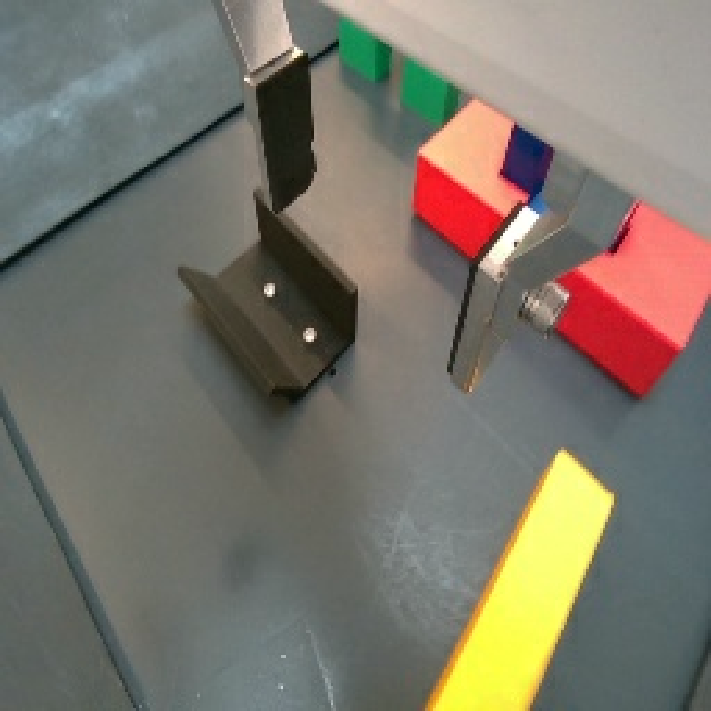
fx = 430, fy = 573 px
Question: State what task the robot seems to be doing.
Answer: Picking or placing objects on a table

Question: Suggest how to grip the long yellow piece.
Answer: Grasp it across its narrow width

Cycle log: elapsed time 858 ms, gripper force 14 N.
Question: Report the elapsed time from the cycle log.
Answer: The elapsed time is 858 ms.

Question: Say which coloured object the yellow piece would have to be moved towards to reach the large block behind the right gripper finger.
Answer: The red block

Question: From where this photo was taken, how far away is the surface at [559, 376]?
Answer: 0.345 m.

